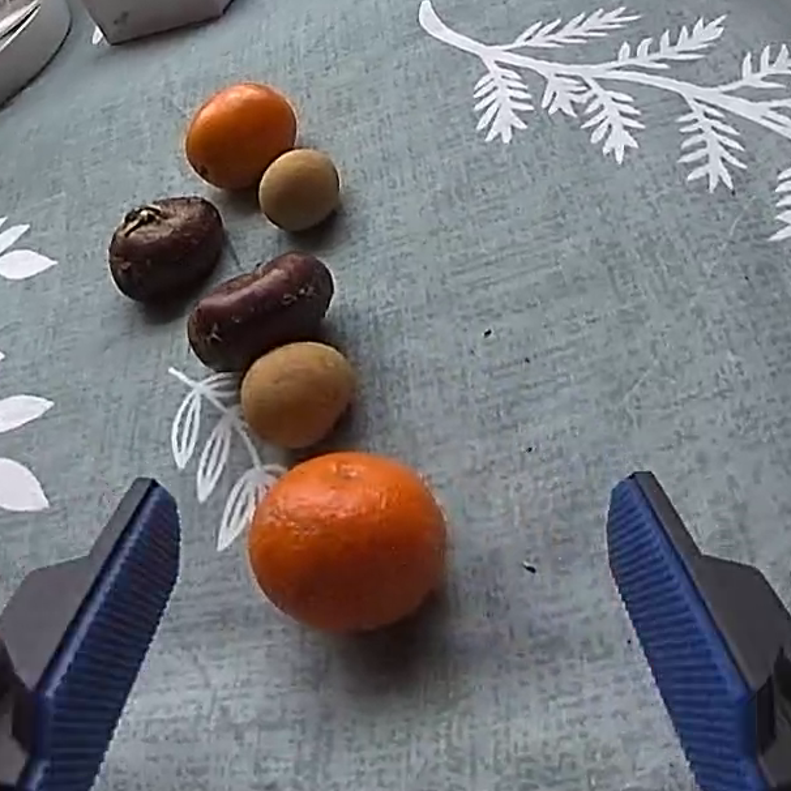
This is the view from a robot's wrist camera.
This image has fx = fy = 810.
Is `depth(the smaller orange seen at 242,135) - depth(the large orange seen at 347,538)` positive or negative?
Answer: Positive.
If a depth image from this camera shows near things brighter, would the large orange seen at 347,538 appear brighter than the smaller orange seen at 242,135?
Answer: Yes.
